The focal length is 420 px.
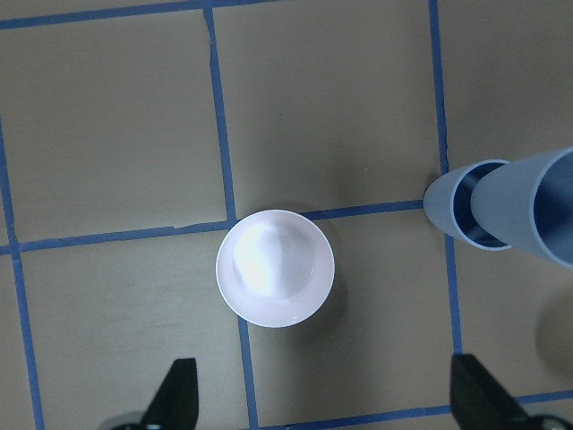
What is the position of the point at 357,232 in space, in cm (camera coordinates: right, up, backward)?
(7.0, -2.0, -46.0)

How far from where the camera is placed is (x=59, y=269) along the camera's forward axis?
45.4cm

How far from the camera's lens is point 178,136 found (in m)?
0.447

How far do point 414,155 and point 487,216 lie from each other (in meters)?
0.126

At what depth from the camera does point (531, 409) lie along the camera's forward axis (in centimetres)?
47.7

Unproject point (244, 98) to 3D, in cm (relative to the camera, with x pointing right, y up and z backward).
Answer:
(-5.2, 12.3, -44.5)

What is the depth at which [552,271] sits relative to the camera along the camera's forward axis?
1.545 ft

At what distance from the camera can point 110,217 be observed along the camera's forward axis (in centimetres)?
45.3

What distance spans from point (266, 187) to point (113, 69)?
202 millimetres

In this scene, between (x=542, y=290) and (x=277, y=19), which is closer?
(x=277, y=19)

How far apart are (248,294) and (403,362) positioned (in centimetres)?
19.3

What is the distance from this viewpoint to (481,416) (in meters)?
0.114

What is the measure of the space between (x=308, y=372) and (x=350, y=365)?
0.158 feet

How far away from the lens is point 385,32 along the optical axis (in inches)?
17.39

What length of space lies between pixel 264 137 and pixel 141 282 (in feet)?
0.678

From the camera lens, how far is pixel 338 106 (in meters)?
0.448

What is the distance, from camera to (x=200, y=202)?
45.4 cm

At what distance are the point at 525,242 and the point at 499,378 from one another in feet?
0.805

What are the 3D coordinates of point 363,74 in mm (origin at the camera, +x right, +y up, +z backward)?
(74, 148, -446)

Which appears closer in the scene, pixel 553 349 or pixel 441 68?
pixel 441 68
